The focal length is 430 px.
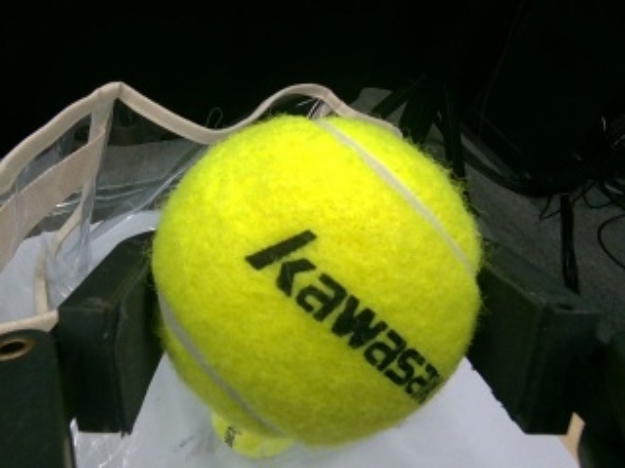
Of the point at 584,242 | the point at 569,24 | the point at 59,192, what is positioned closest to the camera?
the point at 59,192

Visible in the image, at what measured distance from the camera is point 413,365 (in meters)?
0.076

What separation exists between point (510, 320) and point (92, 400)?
7.6 cm

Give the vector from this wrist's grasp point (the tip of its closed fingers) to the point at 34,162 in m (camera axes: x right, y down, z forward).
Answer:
(-0.146, -0.047, 0.099)

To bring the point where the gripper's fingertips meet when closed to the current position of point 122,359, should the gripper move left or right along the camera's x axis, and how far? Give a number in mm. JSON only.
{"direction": "left", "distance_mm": 30}

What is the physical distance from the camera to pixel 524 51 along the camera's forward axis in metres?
1.382

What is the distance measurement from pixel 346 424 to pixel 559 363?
3.8cm

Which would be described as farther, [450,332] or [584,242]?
[584,242]

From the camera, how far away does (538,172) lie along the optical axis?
61.46 inches

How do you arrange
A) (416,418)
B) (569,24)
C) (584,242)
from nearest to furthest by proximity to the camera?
(416,418), (569,24), (584,242)

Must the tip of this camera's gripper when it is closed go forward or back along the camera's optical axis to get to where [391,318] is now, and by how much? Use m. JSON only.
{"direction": "back", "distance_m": 0.040}

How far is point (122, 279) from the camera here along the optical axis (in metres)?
0.075

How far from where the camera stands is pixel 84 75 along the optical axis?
1081mm

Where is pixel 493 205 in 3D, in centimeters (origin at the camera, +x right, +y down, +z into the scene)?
(62.1, -9.8, 153.9)

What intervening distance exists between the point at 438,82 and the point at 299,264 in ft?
4.952

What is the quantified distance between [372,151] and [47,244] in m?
0.360

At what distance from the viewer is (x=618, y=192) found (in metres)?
1.667

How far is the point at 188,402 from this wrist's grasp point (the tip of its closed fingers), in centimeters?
24.7

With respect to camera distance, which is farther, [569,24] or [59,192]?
[569,24]

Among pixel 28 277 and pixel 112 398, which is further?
pixel 28 277

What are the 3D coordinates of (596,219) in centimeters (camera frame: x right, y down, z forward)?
(98.0, -5.1, 157.1)

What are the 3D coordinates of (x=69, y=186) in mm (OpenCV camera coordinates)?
(-148, -29, 243)

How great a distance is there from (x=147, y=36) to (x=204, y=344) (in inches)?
48.36

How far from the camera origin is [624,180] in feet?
5.640

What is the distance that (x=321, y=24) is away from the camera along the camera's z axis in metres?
1.327

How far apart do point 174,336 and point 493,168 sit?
1.728m

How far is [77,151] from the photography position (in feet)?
0.794
